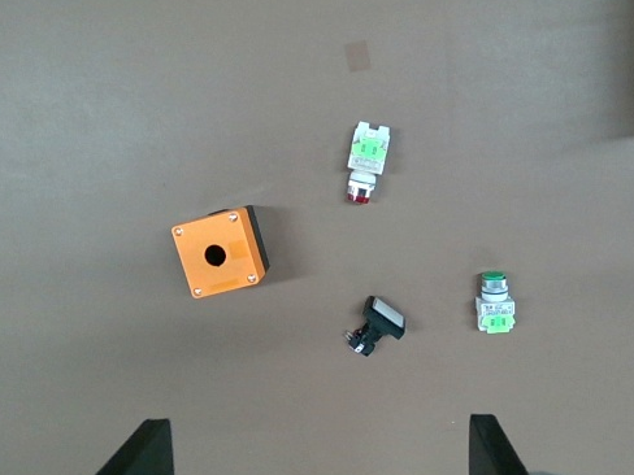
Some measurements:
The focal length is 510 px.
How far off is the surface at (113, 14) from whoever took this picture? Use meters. 0.543 m or so.
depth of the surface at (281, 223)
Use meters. Approximately 0.566 m.
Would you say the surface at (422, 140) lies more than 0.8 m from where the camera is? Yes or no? No
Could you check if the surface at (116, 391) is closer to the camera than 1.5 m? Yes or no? Yes
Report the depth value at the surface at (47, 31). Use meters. It's about 0.553 m away.
